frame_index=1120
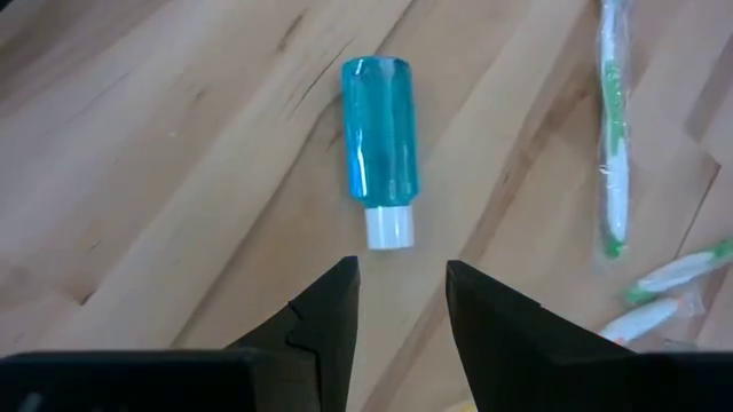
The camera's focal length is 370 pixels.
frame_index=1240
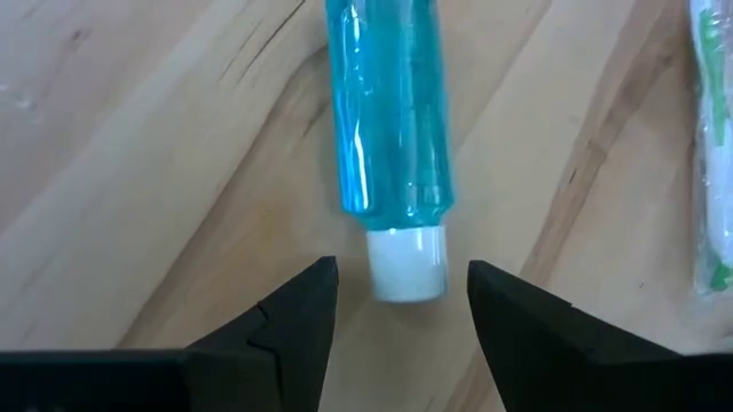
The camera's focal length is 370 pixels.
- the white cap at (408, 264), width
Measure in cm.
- Approx. 2.2 centimetres
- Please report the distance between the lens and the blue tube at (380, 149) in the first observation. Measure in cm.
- Approx. 17.2 centimetres
